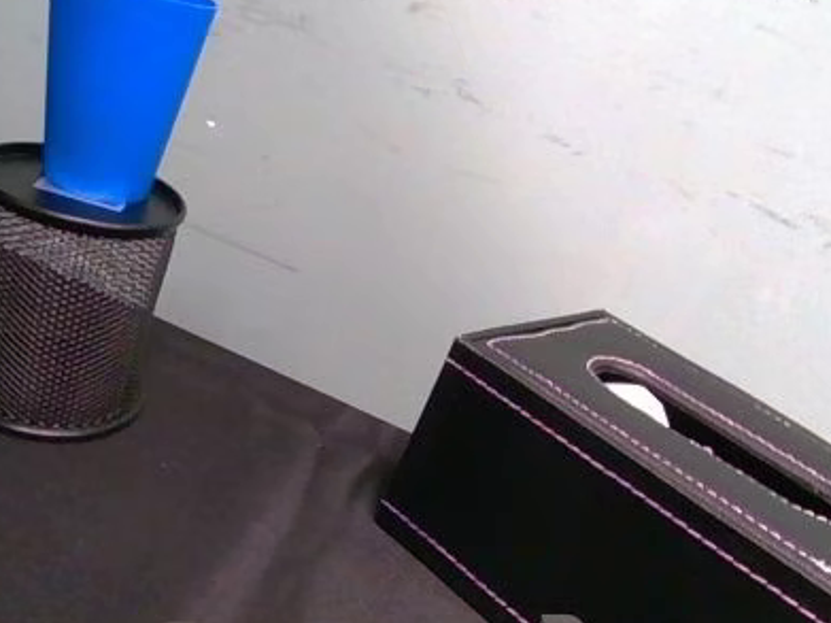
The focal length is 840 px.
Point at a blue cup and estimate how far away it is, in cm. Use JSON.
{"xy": [126, 26], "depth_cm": 29.3}
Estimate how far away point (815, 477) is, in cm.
32.1
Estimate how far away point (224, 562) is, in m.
0.315
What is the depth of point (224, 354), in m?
0.454
